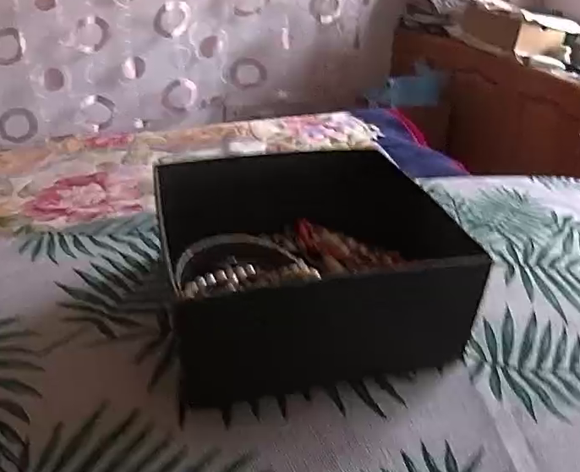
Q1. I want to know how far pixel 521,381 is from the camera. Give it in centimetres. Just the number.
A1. 21.6

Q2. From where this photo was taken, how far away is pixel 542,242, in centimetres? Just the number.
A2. 33.8

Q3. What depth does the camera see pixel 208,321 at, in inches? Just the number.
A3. 6.9

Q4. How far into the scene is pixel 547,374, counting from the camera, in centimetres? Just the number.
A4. 21.9

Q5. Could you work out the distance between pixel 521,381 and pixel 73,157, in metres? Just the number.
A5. 1.252

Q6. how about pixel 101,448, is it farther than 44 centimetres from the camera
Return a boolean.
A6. False

